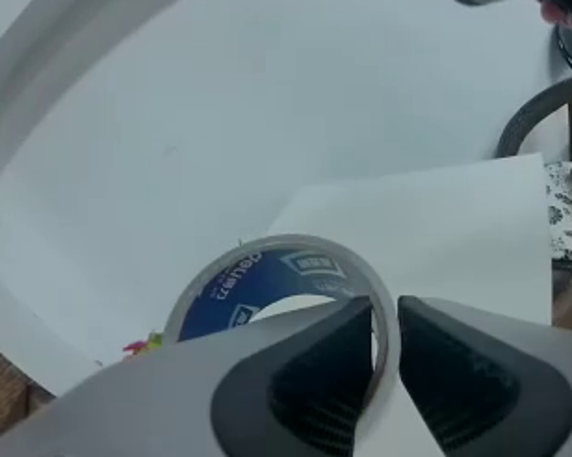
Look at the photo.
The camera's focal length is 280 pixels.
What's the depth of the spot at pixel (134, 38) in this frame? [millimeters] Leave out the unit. 562
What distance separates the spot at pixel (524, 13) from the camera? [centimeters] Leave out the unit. 51.0
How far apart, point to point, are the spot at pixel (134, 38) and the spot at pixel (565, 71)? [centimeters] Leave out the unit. 144.4
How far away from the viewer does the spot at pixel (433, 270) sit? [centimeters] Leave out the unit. 33.6
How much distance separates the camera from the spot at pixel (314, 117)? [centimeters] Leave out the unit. 68.0
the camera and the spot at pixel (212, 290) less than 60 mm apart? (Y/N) N
